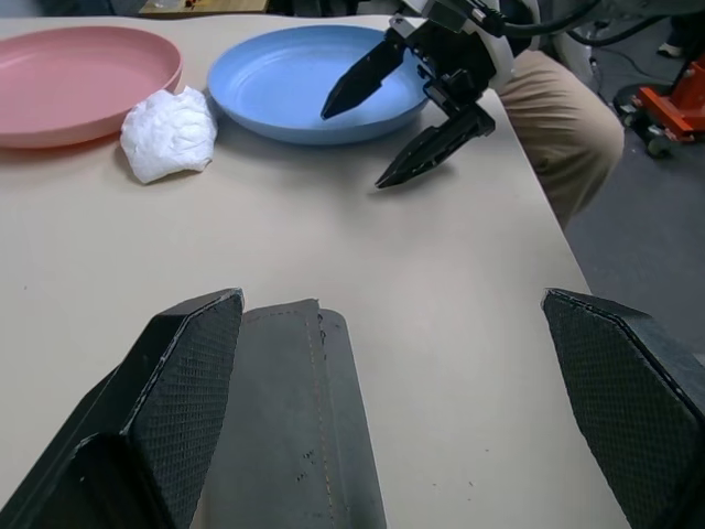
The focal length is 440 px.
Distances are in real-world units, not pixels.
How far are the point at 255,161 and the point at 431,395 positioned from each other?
0.215m

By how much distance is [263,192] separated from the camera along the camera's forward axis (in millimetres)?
302

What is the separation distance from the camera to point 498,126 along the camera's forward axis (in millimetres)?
360

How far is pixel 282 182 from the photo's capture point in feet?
1.014

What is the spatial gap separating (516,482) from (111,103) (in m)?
0.414

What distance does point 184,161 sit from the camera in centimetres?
30.7

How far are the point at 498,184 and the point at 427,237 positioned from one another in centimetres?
7.8

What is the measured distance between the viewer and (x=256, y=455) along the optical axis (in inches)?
5.99

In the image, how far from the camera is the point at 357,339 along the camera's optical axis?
0.731 feet

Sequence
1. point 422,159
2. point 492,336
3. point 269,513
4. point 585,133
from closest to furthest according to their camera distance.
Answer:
point 269,513 < point 492,336 < point 422,159 < point 585,133

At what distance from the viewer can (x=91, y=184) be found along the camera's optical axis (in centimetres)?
31.0

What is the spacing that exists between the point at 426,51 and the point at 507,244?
0.453 feet

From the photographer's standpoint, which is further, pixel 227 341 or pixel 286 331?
pixel 286 331

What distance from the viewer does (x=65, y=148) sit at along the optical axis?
1.115 ft

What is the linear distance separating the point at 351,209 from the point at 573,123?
0.634m

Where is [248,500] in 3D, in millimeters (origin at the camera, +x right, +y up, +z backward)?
(-35, -79, -144)

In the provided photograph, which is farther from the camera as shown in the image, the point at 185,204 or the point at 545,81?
the point at 545,81

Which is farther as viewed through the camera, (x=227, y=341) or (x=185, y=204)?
(x=185, y=204)

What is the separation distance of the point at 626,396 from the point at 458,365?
14.4 centimetres

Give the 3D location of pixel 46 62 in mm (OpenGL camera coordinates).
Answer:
(-301, 200, -423)

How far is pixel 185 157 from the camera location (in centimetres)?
30.8

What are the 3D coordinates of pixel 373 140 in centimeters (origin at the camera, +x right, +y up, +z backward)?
(1.7, 9.9, -34.3)

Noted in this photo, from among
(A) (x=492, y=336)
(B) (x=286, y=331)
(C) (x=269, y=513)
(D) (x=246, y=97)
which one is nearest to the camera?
(C) (x=269, y=513)
